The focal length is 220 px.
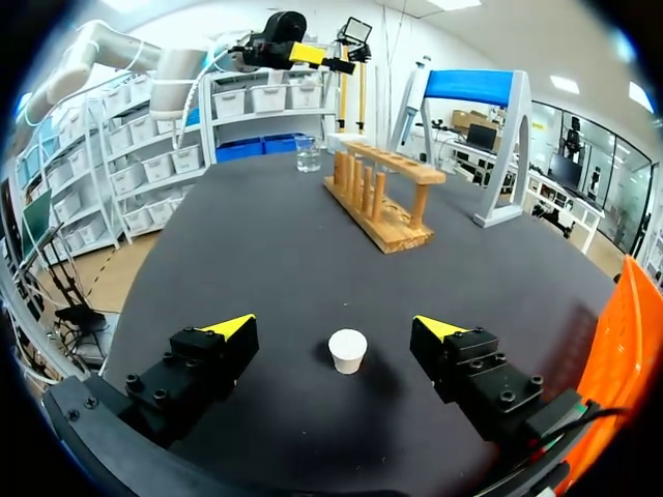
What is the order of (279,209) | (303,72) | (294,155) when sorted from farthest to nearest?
(303,72) → (294,155) → (279,209)

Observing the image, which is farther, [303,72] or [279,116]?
[279,116]

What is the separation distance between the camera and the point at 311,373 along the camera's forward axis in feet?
0.399

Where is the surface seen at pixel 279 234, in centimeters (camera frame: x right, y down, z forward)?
(-7.0, -1.0, 26.3)

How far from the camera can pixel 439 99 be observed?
247.6 centimetres

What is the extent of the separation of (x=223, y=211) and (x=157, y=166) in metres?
1.892

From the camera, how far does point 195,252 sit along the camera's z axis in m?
0.229

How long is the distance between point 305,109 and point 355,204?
5.813ft

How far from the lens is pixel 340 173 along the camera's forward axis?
35.7cm

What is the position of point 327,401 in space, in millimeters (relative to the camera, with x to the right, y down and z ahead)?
(-5, 94, 105)

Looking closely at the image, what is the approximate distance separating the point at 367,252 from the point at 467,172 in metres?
3.176

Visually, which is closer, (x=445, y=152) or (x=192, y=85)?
(x=192, y=85)

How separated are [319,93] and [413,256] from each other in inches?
74.79

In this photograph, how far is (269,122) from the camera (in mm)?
2039

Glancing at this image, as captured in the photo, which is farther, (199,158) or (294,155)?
(199,158)

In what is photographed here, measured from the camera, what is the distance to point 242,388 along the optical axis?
107 millimetres

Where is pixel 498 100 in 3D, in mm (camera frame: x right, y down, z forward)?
(264, -230, 222)

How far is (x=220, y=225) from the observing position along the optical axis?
28.5cm

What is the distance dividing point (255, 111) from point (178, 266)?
1.781 meters

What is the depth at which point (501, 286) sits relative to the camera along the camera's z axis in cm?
17.8

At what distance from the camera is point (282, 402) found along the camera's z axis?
4.05 inches

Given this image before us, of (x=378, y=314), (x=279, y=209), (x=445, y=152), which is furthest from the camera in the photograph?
(x=445, y=152)

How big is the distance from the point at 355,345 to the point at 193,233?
274mm
